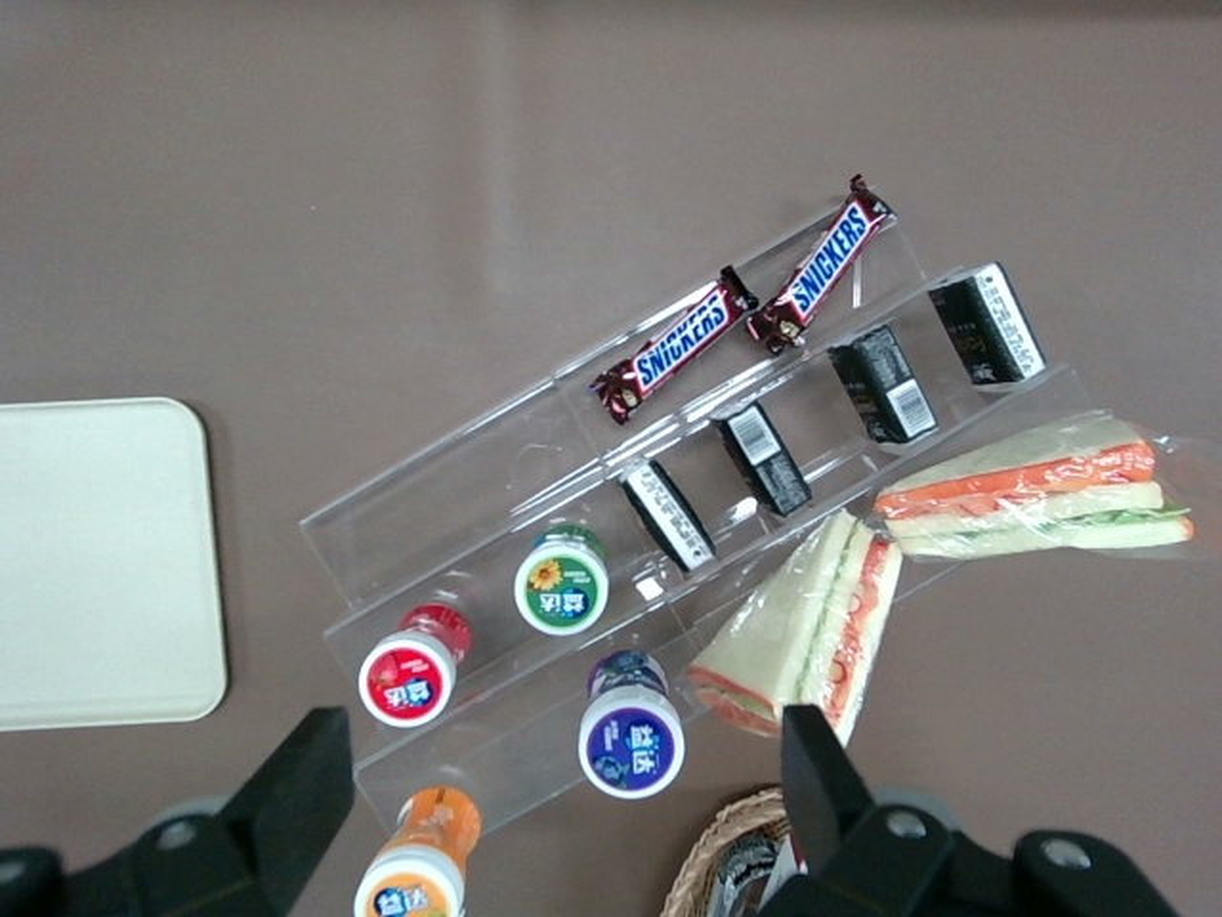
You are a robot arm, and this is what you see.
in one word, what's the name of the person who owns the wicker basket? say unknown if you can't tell unknown
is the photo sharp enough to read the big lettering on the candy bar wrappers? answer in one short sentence yes, the lettering on the wrappers is clear enough to read.
How wide is the green gum near (560,585) where the fingers would close on it, in millimetres? Digits only. 58
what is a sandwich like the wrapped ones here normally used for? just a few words eating as a snack or meal
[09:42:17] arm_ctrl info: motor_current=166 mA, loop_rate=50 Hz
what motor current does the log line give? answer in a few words 166 mA
